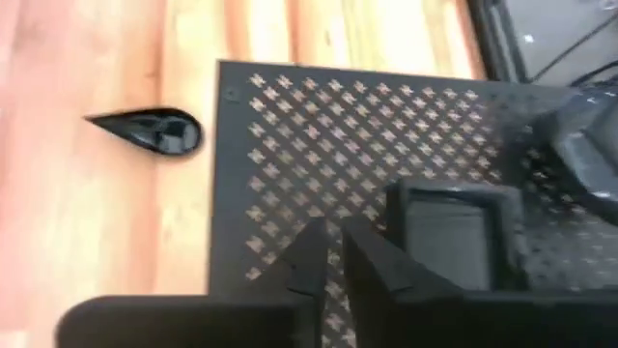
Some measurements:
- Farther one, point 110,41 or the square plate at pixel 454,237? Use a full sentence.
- From the camera's viewpoint, the farther of point 110,41 and the square plate at pixel 454,237 is point 110,41.
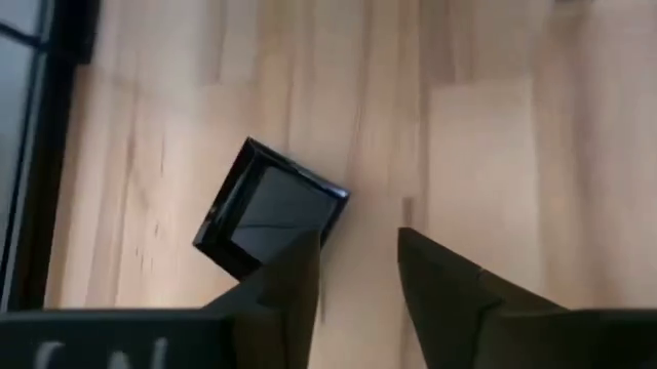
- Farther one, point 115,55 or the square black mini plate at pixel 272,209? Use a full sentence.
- From the camera's viewpoint, the farther of point 115,55 and the square black mini plate at pixel 272,209 is point 115,55.
